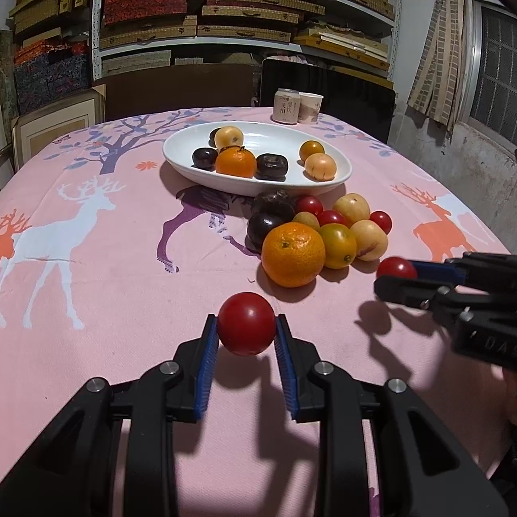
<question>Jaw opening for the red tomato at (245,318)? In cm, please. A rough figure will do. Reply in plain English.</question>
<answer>3 centimeters, roughly.</answer>
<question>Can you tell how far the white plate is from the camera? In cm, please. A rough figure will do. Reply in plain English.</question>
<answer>Roughly 39 centimeters from the viewpoint.</answer>
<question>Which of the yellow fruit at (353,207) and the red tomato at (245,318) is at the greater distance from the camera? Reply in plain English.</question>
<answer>The yellow fruit sits farther back.</answer>
